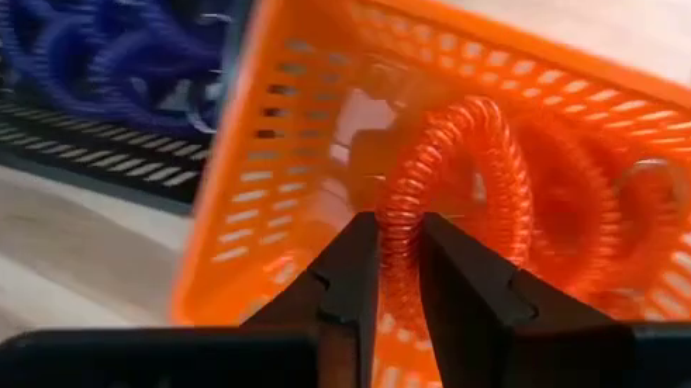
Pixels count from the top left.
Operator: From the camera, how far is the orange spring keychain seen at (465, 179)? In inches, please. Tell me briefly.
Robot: 5.8 inches from the camera.
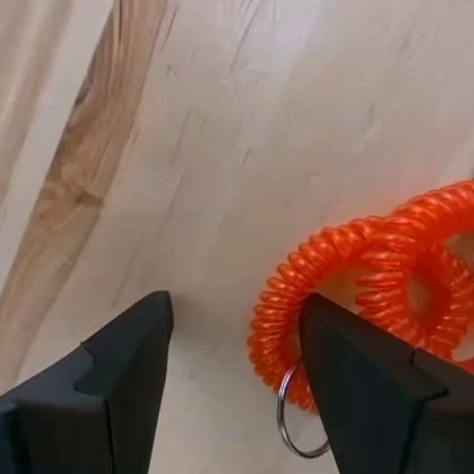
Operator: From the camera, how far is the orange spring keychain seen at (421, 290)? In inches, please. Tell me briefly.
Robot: 3.6 inches from the camera.
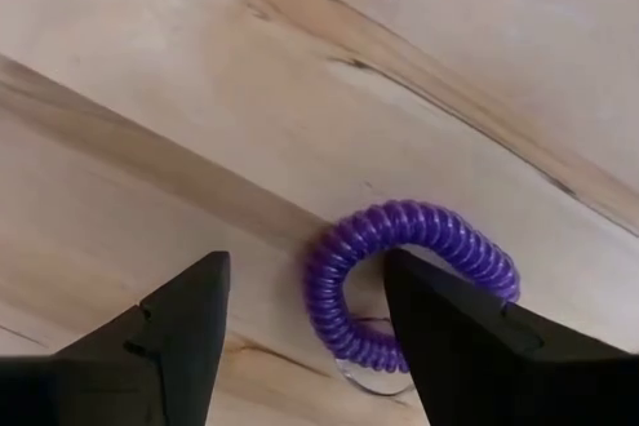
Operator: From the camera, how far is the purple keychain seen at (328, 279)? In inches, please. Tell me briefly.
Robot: 3.6 inches from the camera.
